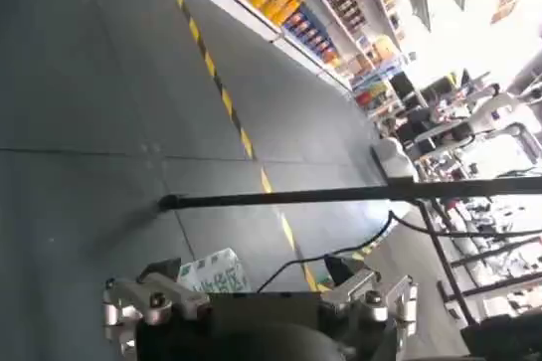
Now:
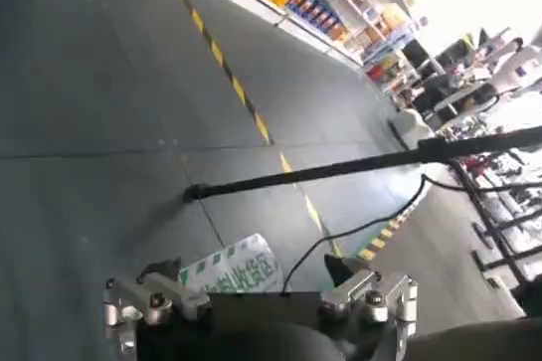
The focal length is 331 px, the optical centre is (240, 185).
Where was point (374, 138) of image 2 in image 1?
[355, 163]
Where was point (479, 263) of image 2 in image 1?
[443, 293]
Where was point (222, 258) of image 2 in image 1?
[191, 270]
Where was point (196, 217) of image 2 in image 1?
[170, 227]
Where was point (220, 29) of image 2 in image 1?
[215, 41]
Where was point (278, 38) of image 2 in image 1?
[272, 55]
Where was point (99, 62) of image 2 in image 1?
[89, 61]
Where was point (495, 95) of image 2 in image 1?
[471, 135]
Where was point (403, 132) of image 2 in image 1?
[383, 159]
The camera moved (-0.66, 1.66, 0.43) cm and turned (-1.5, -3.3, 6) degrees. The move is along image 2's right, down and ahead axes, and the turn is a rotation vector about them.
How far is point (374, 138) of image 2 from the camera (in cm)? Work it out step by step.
Match in image 1: (355, 163)
Lens distortion: small
With the camera's turn undone = (355, 163) rotated by (1.5, 3.3, -6) degrees = (374, 140)
Parallax in y = 140 - 138 = 2 px, too small to triangulate
Depth ≈ 267.6 cm
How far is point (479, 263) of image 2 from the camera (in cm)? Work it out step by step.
Match in image 1: (443, 293)
Lens distortion: small
With the camera's turn undone = (443, 293) rotated by (1.5, 3.3, -6) degrees = (479, 264)
Parallax in y = 264 - 263 = 1 px, too small to triangulate
Depth ≈ 289.9 cm
